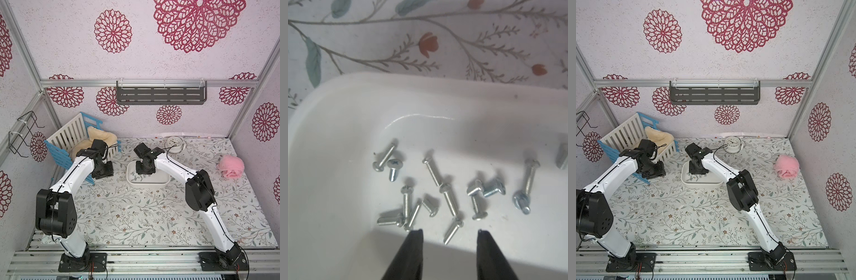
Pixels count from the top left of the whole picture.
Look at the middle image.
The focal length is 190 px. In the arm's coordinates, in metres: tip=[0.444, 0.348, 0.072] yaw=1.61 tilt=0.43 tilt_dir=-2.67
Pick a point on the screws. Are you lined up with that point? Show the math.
Screws: at (448, 197)
Spot straight below the gripper: (462, 199)
Gap right in the image ≈ -0.011 m
Gap up in the image ≈ 0.000 m
Image right, in the arm's axes = (cos(yaw), sin(yaw)) = (cos(1.61), sin(1.61)) = (-0.039, 0.999)
Image up, in the arm's axes = (-sin(yaw), cos(yaw)) = (-0.999, -0.039)
Move = gap right × image right + gap up × image up = -0.011 × (-0.039, 0.999) + 0.000 × (-0.999, -0.039) = (0.000, -0.011) m
Target = tip + move = (0.444, 0.348) + (0.000, -0.011) = (0.444, 0.337) m
Length of the move = √(0.000² + (-0.011)²) = 0.011 m
Lined up (within 0.02 m)? 0.011 < 0.02, so yes
